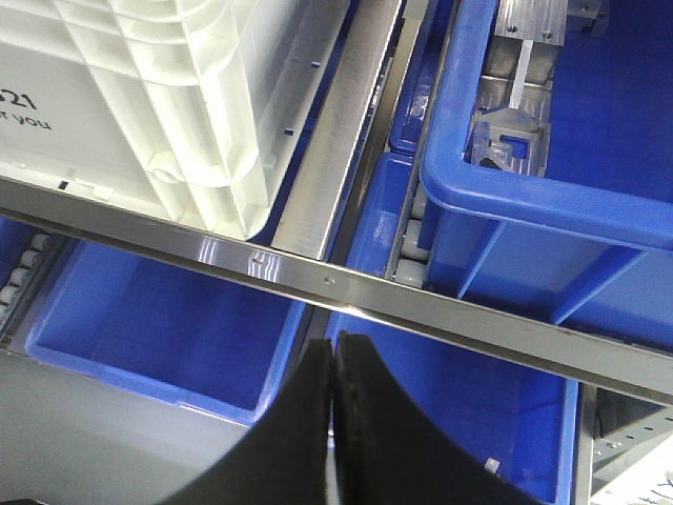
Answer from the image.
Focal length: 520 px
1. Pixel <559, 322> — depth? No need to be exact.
Pixel <559, 322> sits about 34 centimeters away.
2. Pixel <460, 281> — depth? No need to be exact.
Pixel <460, 281> sits about 35 centimeters away.
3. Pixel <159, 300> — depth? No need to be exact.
Pixel <159, 300> sits about 87 centimeters away.
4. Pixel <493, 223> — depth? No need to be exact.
Pixel <493, 223> sits about 25 centimeters away.
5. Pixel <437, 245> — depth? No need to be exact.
Pixel <437, 245> sits about 30 centimeters away.
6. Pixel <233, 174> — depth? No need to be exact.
Pixel <233, 174> sits about 31 centimeters away.
